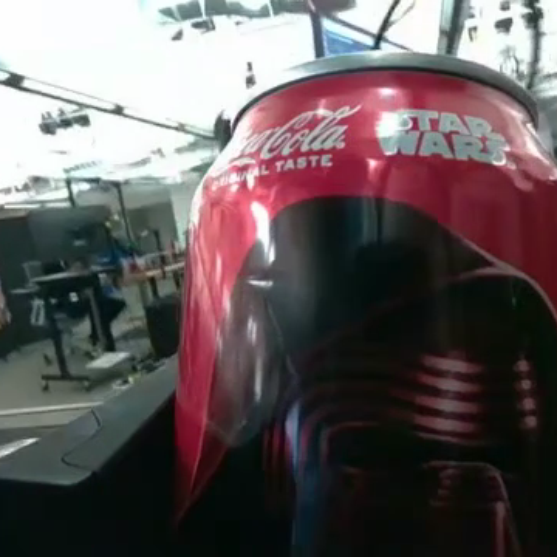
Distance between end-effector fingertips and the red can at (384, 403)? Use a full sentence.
The distance separating the red can at (384, 403) from the fingertips is 50 millimetres.

